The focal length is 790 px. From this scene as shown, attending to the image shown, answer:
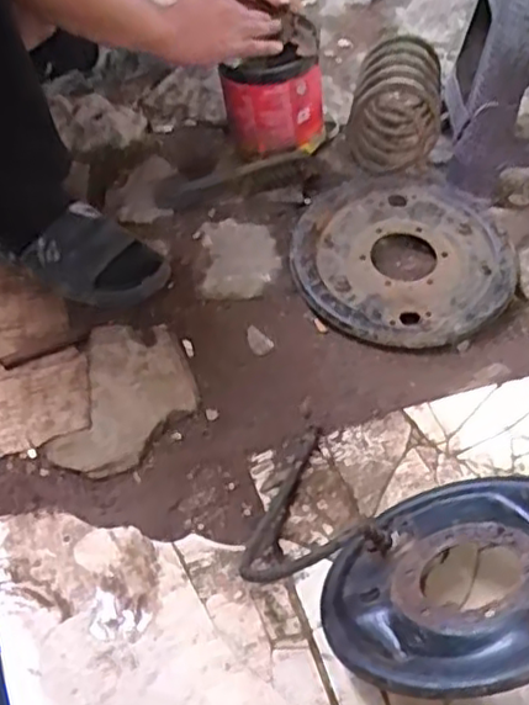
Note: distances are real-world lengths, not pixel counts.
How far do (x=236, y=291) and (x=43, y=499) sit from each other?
379 mm

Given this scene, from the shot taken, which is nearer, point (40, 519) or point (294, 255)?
point (40, 519)

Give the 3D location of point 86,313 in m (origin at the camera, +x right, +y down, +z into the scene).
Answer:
(-0.218, -0.046, 1.000)

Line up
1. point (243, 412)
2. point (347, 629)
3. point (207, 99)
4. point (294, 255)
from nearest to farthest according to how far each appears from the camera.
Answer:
point (347, 629) < point (243, 412) < point (294, 255) < point (207, 99)

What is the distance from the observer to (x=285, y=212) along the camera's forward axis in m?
1.177

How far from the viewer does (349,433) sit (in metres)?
0.915

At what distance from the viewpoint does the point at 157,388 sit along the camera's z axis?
925mm

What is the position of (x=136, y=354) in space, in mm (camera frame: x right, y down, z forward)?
(-154, 4, 965)

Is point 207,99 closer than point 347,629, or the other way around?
point 347,629

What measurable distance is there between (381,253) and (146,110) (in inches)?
19.26

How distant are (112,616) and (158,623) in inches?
1.84

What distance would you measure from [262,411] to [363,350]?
15.7 cm

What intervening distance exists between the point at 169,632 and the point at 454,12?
1.341 meters

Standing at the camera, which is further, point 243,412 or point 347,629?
point 243,412

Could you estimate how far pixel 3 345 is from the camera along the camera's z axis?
38.00 inches

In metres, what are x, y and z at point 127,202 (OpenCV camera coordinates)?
(-0.192, -0.209, 1.154)

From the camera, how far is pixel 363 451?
0.900 metres

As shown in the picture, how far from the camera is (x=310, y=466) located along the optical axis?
2.895ft

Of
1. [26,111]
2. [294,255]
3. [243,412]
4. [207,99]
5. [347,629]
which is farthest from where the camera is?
[207,99]

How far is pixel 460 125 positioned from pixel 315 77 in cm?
22.3

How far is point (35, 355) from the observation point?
968mm

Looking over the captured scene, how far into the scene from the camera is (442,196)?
113.0cm

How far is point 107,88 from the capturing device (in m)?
1.409
